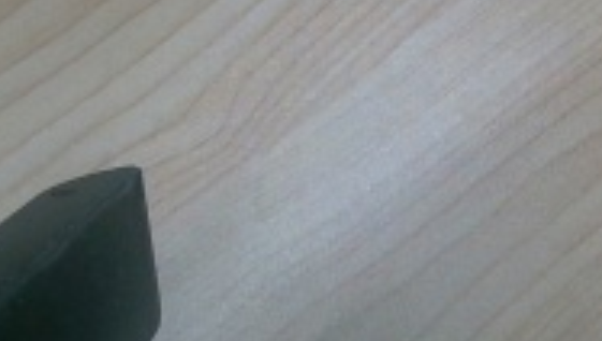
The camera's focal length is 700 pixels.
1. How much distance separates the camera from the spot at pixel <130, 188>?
9.4 cm
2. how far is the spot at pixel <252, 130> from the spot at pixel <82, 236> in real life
6.8 cm
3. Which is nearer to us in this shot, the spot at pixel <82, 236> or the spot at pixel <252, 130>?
The spot at pixel <82, 236>
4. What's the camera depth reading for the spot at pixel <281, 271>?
12.9 cm
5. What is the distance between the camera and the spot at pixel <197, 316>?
12.6 cm
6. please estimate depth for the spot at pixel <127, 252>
9.3 cm
